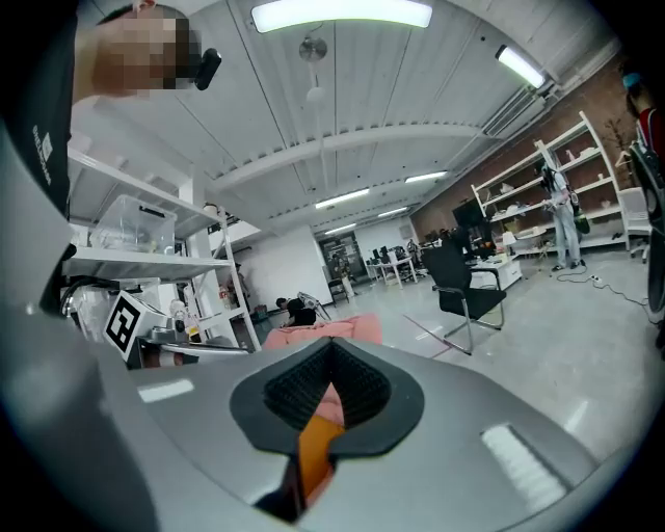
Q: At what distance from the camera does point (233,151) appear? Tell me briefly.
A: The distance between the lens and point (233,151) is 1.57 metres.
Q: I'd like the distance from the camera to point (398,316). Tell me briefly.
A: The camera sees point (398,316) at a depth of 2.47 metres.
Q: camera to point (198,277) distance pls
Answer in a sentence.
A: The distance from the camera to point (198,277) comes out to 1.32 metres.
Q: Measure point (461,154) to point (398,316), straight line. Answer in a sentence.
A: The direct distance between point (461,154) and point (398,316) works out to 4.05 metres.
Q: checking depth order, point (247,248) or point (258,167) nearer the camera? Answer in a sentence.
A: In the depth comparison of point (247,248) and point (258,167), the closer one is point (258,167).
